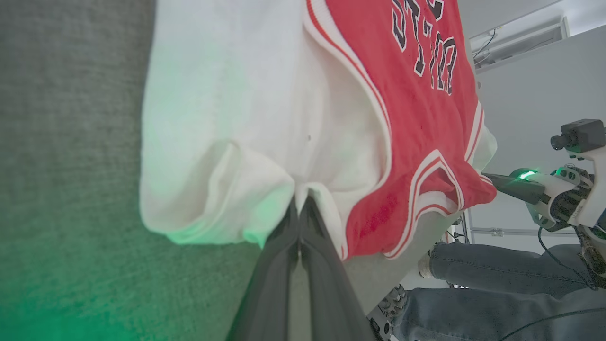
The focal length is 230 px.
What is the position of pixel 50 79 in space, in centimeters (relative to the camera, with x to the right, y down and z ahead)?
(-6.1, -2.0, 5.3)

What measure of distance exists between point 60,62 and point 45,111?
13mm

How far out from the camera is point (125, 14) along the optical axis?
0.207 ft

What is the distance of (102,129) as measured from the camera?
0.205 ft

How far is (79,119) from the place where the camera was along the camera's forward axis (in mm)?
58

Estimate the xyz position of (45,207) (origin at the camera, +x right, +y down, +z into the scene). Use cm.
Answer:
(-6.4, 1.1, 5.4)

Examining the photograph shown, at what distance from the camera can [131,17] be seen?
0.064 metres

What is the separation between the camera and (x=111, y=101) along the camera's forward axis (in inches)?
2.49

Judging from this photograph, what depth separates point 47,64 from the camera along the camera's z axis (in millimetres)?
52

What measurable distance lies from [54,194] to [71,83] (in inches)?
1.12

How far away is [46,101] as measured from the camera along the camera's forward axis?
52mm

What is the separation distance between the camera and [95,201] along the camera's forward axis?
62 mm

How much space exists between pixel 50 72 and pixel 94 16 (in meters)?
0.019
